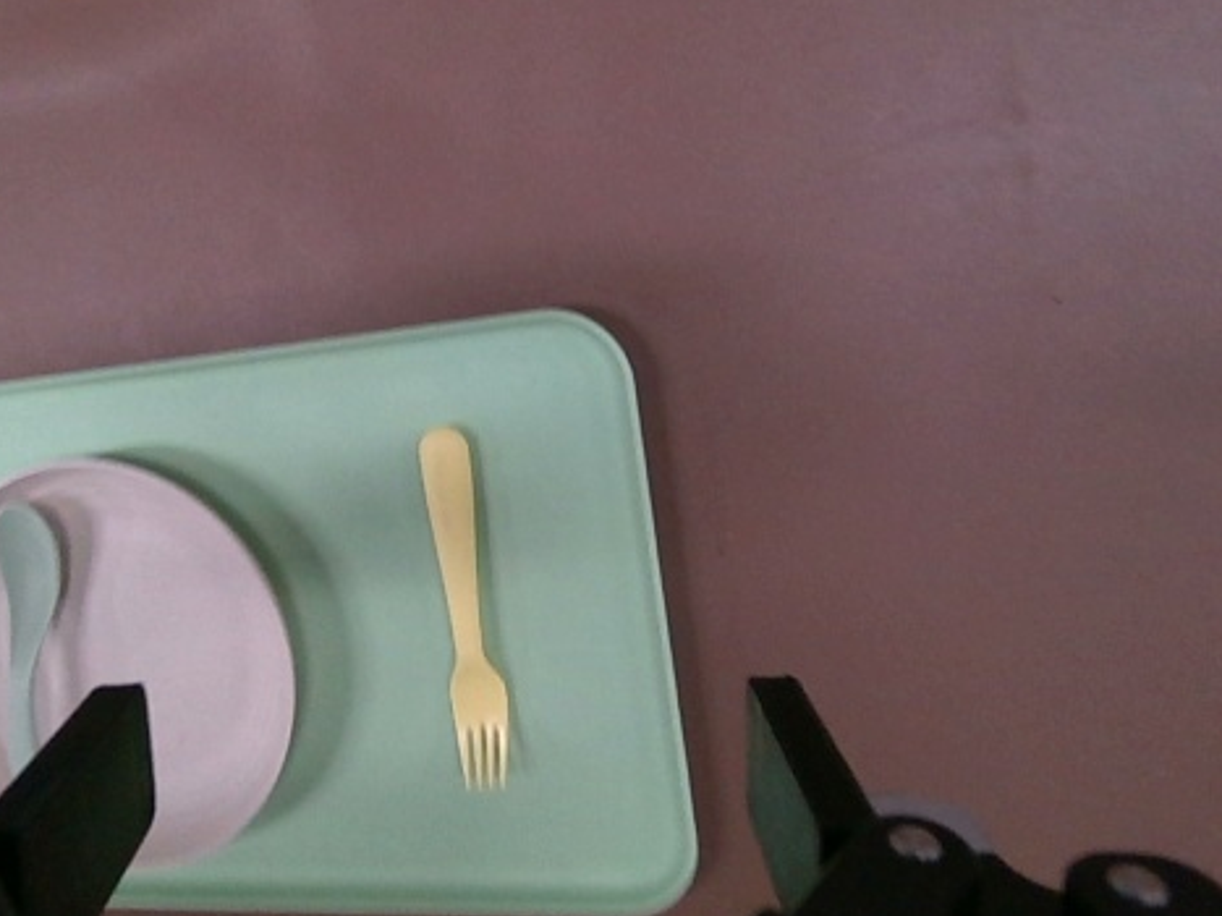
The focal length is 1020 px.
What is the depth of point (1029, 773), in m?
0.40
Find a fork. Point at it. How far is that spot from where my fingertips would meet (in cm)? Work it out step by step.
Where the fingertips would meet: at (450, 694), depth: about 16.4 cm
Fork: at (459, 598), depth: about 44.7 cm
Ahead = object depth - fingertip depth = 44.7 - 16.4 = 28.3 cm
Right of the fingertips: about -1.5 cm
Down from the fingertips: about 6.0 cm
Distance = sqrt(ahead^2 + right^2 + down^2) = sqrt(28.3^2 + (-1.5)^2 + 6.0^2) = 29.0 cm
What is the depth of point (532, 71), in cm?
42.2
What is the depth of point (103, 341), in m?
0.48
